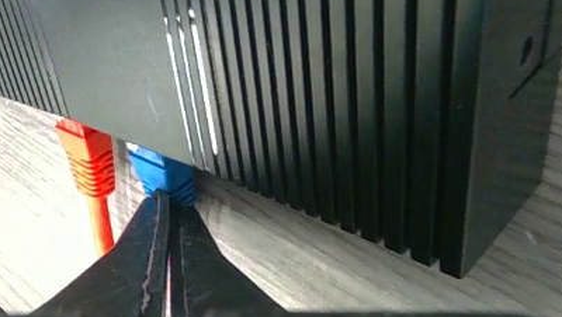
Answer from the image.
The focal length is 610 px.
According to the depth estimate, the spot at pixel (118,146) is 16 centimeters from the camera.
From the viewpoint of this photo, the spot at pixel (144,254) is 10 centimeters away.
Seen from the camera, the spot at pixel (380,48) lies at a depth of 8 centimeters.
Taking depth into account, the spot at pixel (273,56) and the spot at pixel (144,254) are 4 centimeters apart.
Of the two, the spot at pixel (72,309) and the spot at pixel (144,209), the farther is the spot at pixel (144,209).
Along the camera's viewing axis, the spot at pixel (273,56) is 9 centimeters out.
